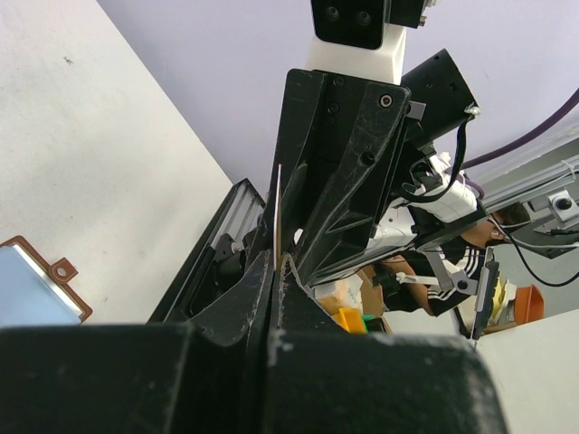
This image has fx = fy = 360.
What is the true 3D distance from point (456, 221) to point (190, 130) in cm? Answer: 51.7 cm
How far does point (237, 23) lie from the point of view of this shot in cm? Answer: 64.5 cm
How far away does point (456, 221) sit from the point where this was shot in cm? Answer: 52.1 cm
